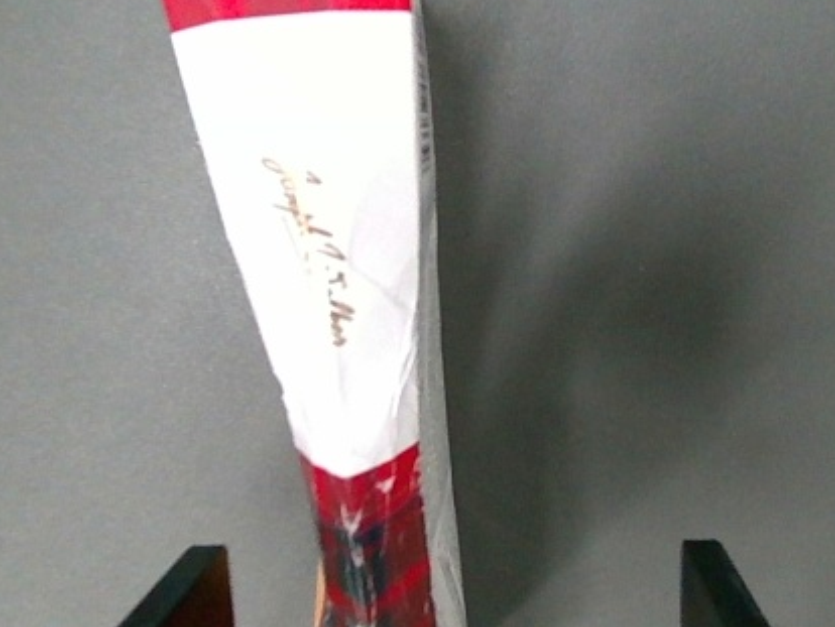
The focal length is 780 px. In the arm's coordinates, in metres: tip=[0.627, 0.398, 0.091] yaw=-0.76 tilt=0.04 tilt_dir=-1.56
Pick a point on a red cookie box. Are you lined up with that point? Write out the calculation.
Red cookie box: pixel (341, 331)
Where the gripper would land: (450, 551)
Offset right in the image ≈ -0.015 m
Offset up in the image ≈ 0.053 m
Image right, in the arm's axes = (cos(yaw), sin(yaw)) = (cos(-0.76), sin(-0.76)) = (0.725, -0.689)
Image up, in the arm's axes = (-sin(yaw), cos(yaw)) = (0.689, 0.725)
Move = offset right · image right + offset up · image up = -0.015 · (0.725, -0.689) + 0.053 · (0.689, 0.725) = (0.026, 0.049) m
Goal = tip + move = (0.627, 0.398) + (0.026, 0.049) = (0.653, 0.447) m
Length of the move = √(0.026² + 0.049²) = 0.055 m
Lined up (within 0.02 m)? 0.055 ≥ 0.02, so no
